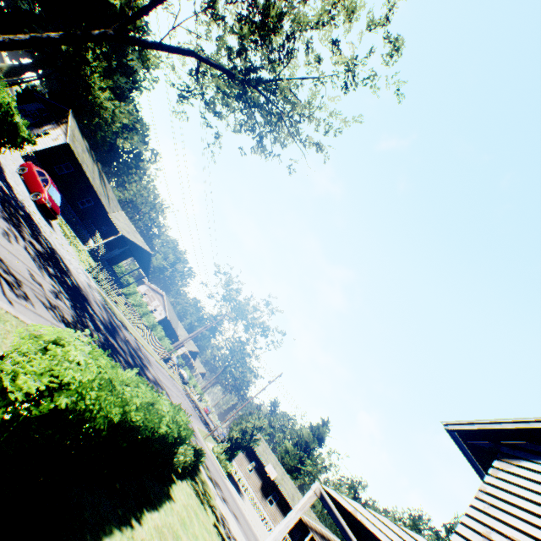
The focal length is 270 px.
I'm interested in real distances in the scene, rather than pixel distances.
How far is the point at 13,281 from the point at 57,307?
2723mm

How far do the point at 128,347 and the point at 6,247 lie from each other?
12.9 m

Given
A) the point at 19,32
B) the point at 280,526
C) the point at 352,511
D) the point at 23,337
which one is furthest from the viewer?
the point at 19,32

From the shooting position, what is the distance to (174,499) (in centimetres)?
1000

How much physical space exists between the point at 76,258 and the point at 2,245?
49.0ft

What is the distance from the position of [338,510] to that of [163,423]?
25.3ft

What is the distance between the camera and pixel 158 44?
15.8 metres

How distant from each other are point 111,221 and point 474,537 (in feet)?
145

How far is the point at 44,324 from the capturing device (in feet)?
27.3

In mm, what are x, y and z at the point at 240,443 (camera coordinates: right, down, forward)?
(-3671, 21149, 33094)

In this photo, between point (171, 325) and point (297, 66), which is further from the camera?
point (171, 325)

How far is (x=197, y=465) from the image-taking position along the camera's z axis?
15.6 metres

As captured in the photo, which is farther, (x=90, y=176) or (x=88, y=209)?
(x=88, y=209)

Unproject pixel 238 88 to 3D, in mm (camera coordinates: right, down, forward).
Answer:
(-2184, -12553, 18641)

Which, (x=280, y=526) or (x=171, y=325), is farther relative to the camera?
(x=171, y=325)

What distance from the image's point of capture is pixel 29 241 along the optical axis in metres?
12.0

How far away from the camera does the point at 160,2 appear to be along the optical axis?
49.8 feet

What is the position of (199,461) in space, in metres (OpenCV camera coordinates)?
(-4.13, 11.16, 15.84)

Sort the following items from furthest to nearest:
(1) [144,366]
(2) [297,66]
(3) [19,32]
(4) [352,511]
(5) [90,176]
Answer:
(3) [19,32], (5) [90,176], (1) [144,366], (2) [297,66], (4) [352,511]

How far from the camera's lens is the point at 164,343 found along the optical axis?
43.8 m

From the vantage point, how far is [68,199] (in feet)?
107

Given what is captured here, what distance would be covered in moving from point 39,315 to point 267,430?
84.9 m

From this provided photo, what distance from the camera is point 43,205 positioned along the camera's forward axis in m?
18.6
